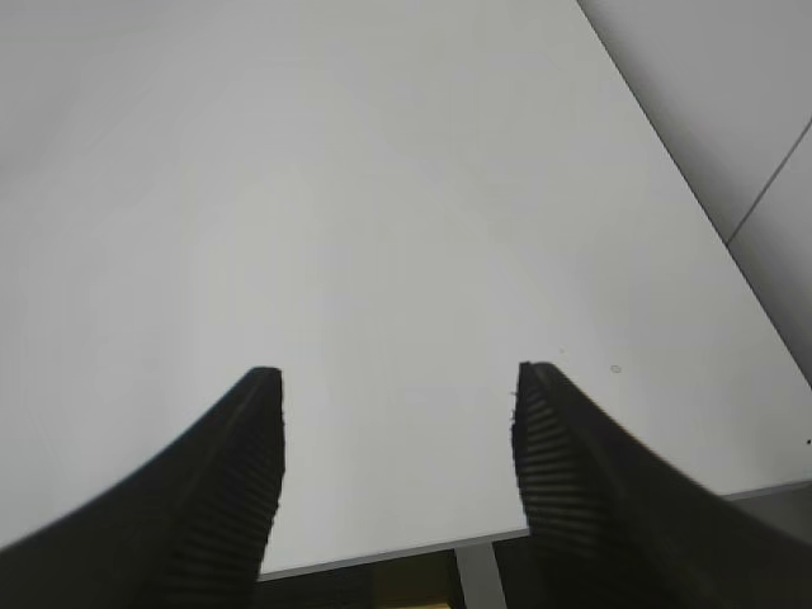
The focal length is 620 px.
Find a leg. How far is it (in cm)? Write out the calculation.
Location: (475, 576)
Opposite edges: (461, 582), (498, 574)
Apparent size = √((498 - 461)² + (582 - 574)²) = 38 px
True size ≈ 2.4 cm
Distance = focal length × true size / apparent size = 620 × 2.4 / 38 = 39.2 cm
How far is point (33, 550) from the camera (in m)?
0.064
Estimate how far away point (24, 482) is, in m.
0.335
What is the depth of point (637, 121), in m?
0.523
